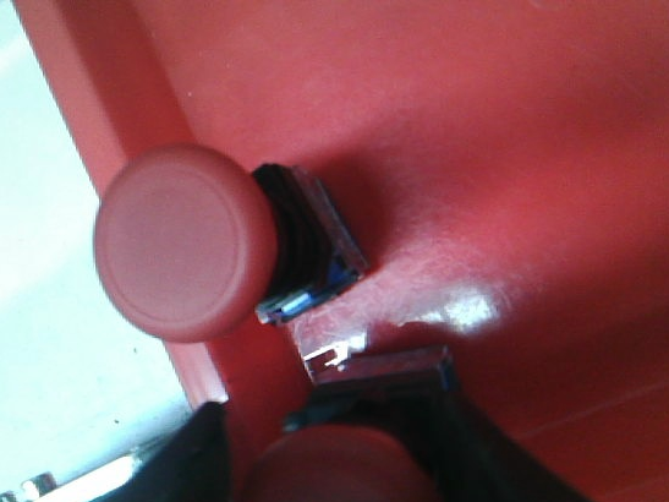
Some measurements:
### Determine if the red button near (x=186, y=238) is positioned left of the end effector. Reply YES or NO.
YES

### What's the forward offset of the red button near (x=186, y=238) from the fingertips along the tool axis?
0.5 inches

